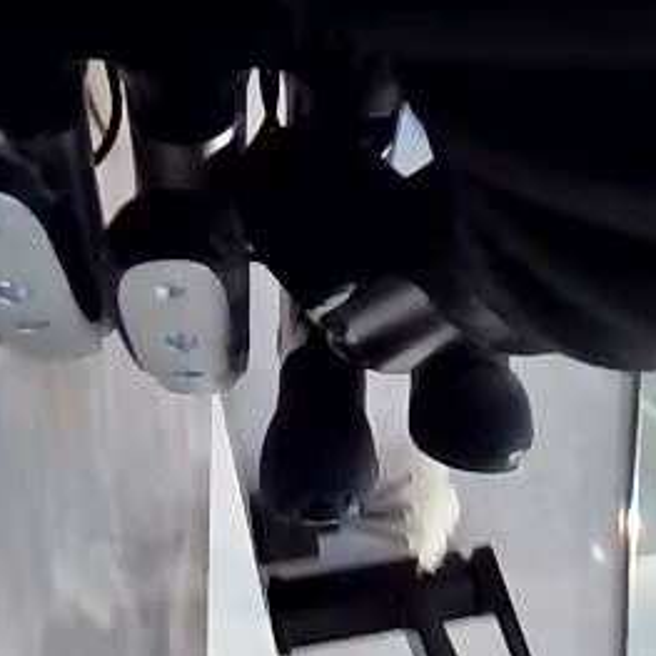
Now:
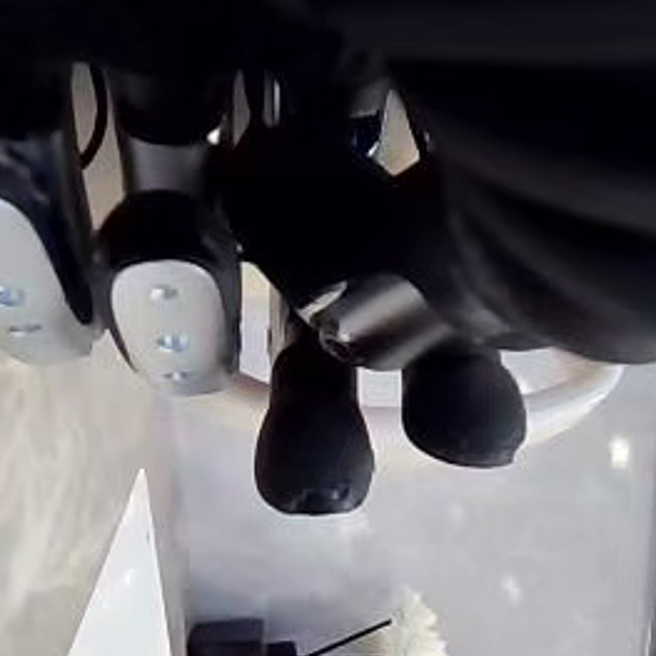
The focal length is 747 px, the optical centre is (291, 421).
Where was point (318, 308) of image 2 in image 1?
on the gripper
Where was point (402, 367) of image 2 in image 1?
on the gripper
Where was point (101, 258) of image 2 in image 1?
on the gripper
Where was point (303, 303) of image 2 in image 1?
on the gripper
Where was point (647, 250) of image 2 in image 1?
on the gripper
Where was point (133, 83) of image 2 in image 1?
on the gripper
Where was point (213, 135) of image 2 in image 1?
on the gripper
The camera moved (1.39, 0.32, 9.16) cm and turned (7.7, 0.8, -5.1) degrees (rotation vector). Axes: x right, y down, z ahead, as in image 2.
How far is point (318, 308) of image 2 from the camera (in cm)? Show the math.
Match in image 1: it moves with the camera, so can't triangulate
Depth ≈ 10.1 cm
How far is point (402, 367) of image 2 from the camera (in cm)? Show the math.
Match in image 1: it moves with the camera, so can't triangulate
Depth ≈ 11.4 cm
